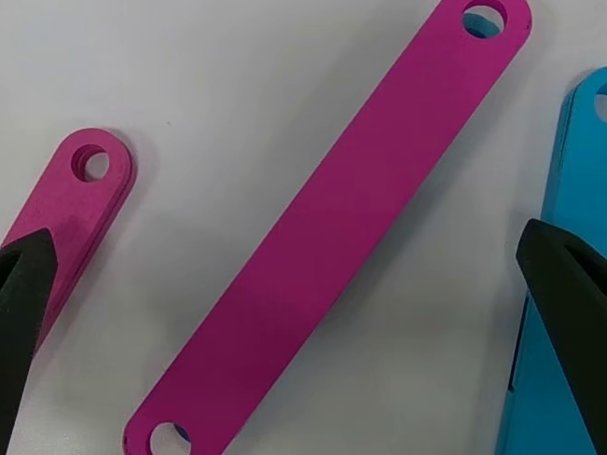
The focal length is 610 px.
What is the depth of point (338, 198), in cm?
12.9
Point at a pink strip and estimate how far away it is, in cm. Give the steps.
Location: (283, 291)
Edge pixels: (289, 205), (363, 260)
Apparent span = sqrt((363 - 289)^2 + (260 - 205)^2) = 92 px
Real span: about 1.9 cm
Distance from the camera = focal length * real span / apparent span = 610 * 1.9 / 92 = 12.6 cm
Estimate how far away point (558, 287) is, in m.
0.108
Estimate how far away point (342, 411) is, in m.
0.136
